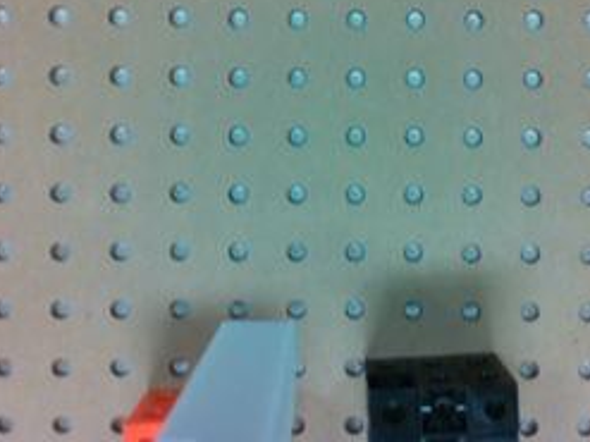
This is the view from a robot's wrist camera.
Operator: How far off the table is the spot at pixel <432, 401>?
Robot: Approximately 0.037 m
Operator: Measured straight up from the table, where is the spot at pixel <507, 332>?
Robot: Approximately 0.000 m
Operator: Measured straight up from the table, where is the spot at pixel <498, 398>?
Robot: Approximately 0.038 m
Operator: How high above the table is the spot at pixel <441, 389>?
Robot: Approximately 0.038 m
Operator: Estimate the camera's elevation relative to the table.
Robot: Approximately 0.317 m
